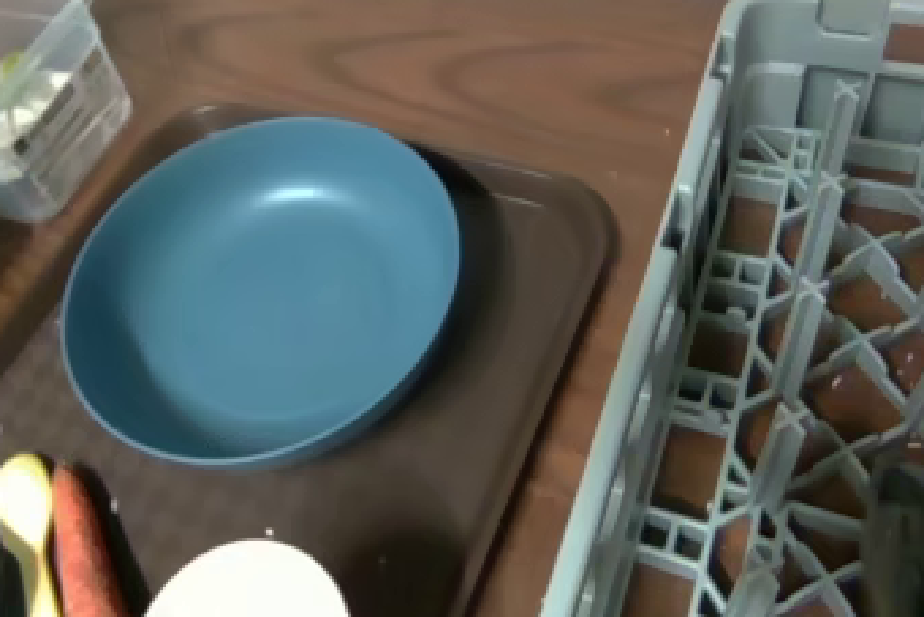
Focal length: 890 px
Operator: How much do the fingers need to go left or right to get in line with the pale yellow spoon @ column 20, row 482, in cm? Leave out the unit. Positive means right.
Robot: -19.4
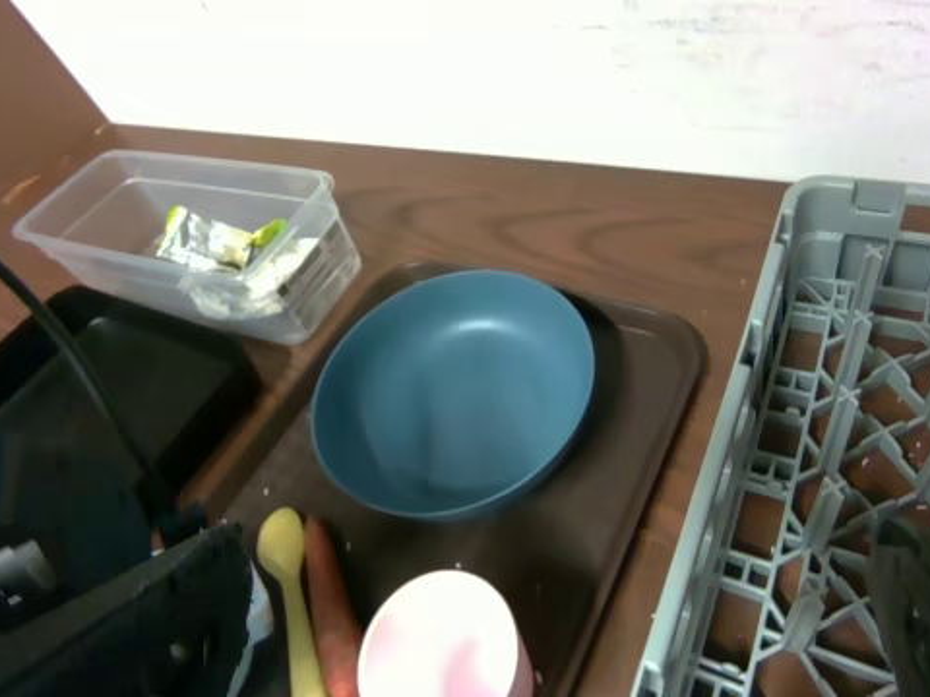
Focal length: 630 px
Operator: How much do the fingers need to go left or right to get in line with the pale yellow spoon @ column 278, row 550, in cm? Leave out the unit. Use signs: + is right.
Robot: -18.3
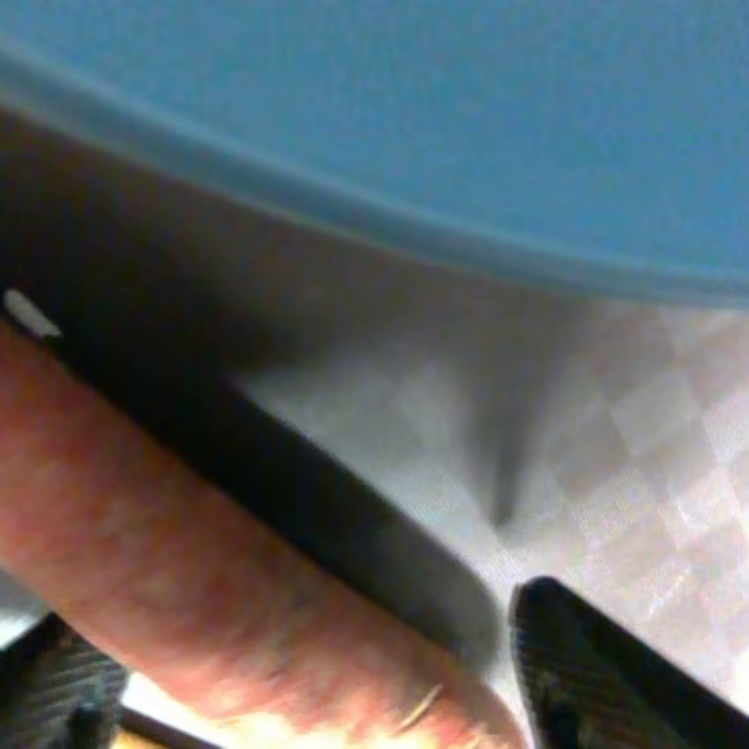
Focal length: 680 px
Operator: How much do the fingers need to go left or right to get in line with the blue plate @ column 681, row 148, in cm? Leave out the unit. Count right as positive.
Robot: 4.7
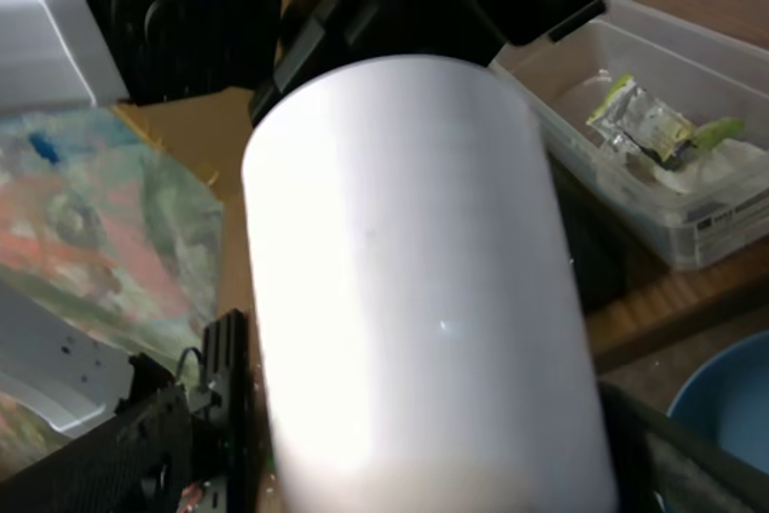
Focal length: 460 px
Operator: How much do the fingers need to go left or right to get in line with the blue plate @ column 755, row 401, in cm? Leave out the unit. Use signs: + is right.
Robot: 22.9
